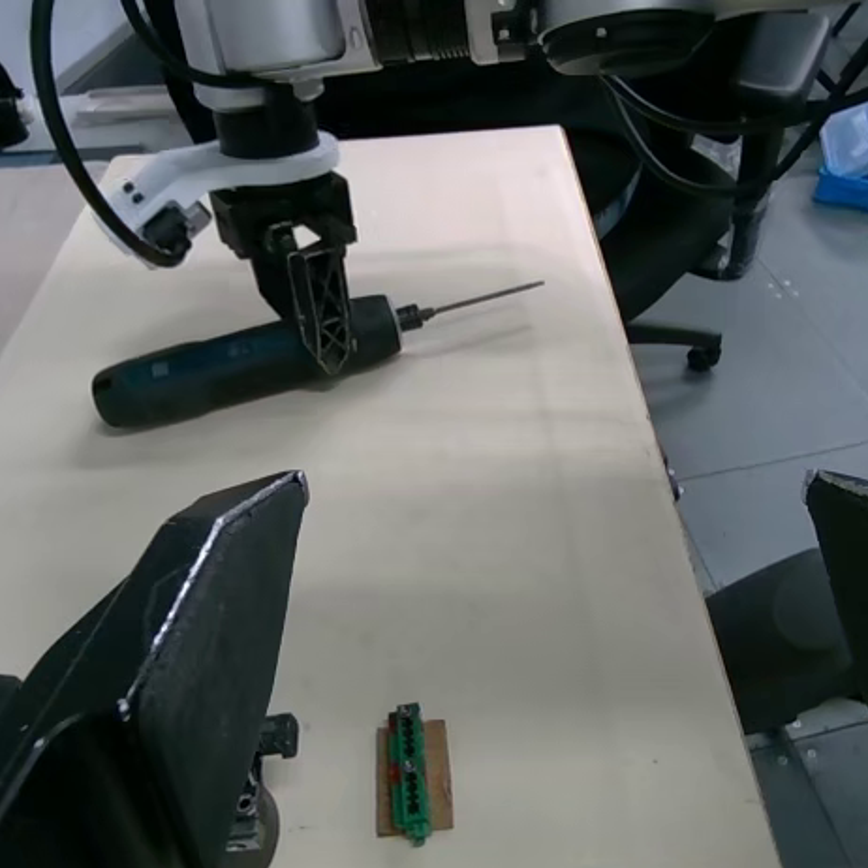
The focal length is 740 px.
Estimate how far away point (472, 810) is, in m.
0.265
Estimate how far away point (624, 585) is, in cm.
32.6
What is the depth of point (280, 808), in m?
0.269
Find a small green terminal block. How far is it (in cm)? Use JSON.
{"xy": [406, 728], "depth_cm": 27.7}
